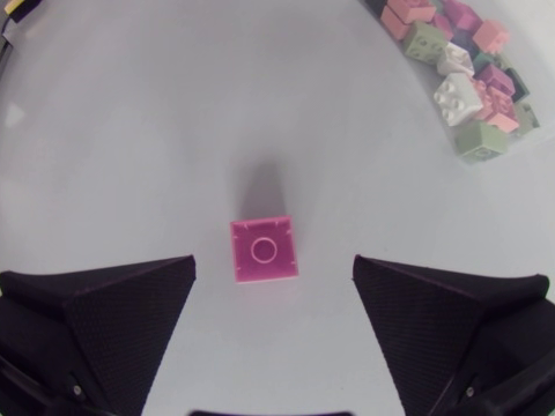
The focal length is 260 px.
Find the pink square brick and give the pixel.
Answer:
(264, 250)

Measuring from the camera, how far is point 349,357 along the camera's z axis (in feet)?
0.461

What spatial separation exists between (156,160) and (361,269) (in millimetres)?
142

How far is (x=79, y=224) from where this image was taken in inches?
5.93

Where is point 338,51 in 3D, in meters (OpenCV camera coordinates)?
(0.051, -0.129, 0.186)

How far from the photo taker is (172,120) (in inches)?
6.63

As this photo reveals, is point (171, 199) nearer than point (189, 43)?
Yes

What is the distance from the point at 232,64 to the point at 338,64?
83 mm

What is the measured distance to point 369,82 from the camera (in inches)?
7.10

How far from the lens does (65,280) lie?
5.1cm

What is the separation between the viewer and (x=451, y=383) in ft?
0.148

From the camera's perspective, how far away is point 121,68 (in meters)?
0.179

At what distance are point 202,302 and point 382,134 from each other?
16.2 cm

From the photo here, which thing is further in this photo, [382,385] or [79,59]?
[79,59]

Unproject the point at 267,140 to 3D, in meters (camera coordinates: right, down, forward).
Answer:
(-0.006, -0.044, 0.167)

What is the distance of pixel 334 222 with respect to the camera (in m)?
0.157

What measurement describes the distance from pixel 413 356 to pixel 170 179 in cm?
16.0
